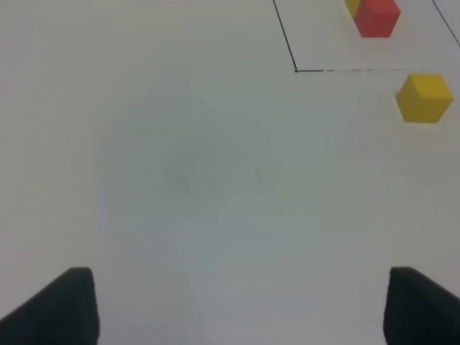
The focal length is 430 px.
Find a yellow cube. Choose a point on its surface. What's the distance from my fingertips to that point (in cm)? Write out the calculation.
Where the fingertips would meet: pixel (245, 281), depth ≈ 12.4 cm
Yellow cube: pixel (424, 98), depth ≈ 47.8 cm
Ahead = object depth - fingertip depth = 47.8 - 12.4 = 35.4 cm
Right of the fingertips ≈ 20.3 cm
Down from the fingertips ≈ -11.3 cm
Straight-line distance = sqrt(ahead^2 + right^2 + down^2) = sqrt(35.4^2 + 20.3^2 + (-11.3)^2) = 42.3 cm
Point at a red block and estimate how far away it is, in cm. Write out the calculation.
Position in the image: (376, 18)
Edges: (354, 18), (397, 18)
Span in the image = 397 - 354 = 43 px
True span ≈ 5.7 cm
Depth = focal length * true span / span in the image = 430 * 5.7 / 43 = 57.0 cm
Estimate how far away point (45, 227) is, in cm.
37.9
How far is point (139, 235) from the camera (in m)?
0.383
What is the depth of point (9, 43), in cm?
51.7
